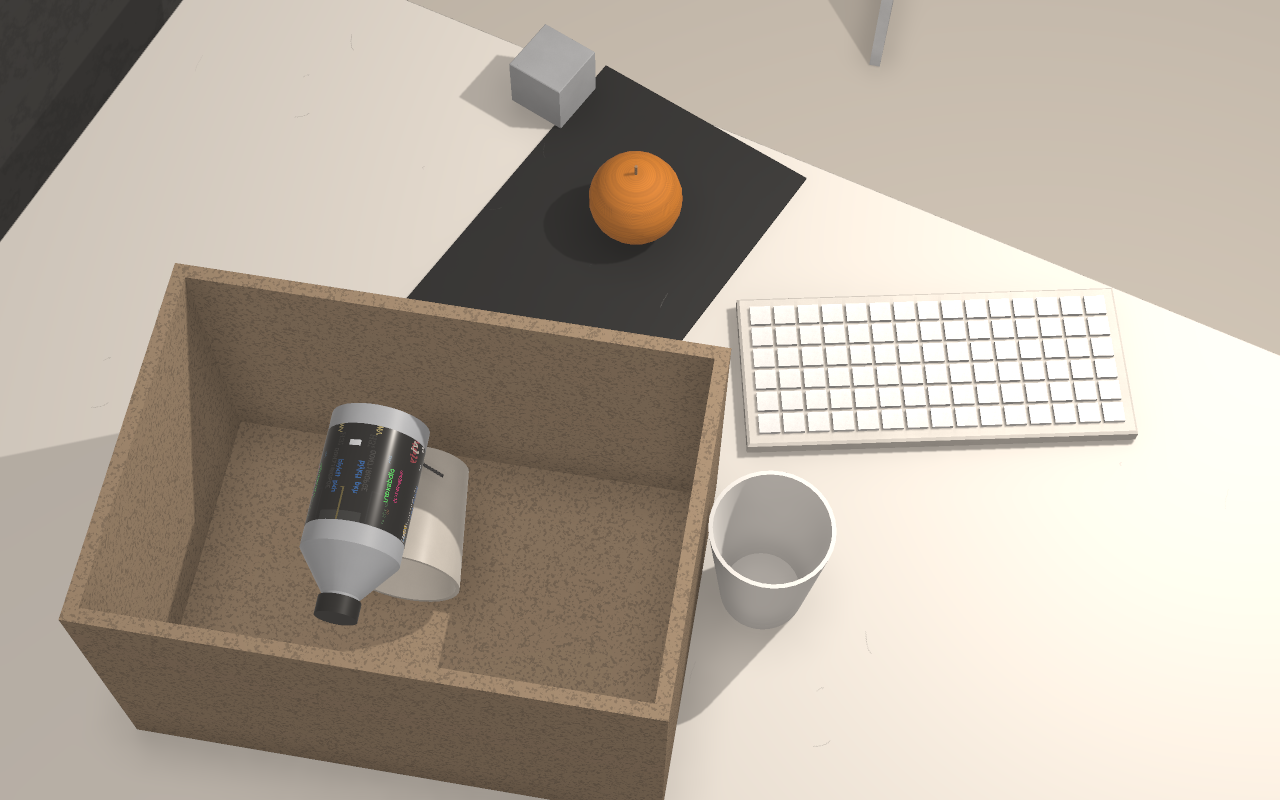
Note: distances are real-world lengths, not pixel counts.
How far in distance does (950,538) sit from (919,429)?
8.8 cm

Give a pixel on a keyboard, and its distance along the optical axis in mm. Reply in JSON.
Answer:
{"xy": [933, 370], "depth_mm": 1510}

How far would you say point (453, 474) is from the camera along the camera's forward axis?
141.0cm

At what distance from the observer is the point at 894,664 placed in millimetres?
1418

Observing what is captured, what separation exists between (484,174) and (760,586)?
475 mm

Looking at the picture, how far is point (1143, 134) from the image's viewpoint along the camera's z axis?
2522 mm

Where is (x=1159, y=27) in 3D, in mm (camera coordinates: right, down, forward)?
(696, -499, 2602)

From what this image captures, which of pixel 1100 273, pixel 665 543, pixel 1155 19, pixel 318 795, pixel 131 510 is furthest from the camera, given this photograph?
pixel 1155 19

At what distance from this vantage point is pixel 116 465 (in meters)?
1.242

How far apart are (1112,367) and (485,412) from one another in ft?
1.615

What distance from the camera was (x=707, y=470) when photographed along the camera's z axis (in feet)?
4.084

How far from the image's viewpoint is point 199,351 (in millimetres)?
1365

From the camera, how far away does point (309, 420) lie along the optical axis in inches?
58.12

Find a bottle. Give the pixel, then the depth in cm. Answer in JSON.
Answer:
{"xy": [361, 505], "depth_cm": 130.5}

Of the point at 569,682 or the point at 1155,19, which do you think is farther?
the point at 1155,19

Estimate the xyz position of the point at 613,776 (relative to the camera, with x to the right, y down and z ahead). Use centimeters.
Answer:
(-1.8, 25.0, 129.1)

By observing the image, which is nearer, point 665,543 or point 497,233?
point 665,543

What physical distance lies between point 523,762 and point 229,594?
28.1 centimetres

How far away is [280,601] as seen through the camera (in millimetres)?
1432
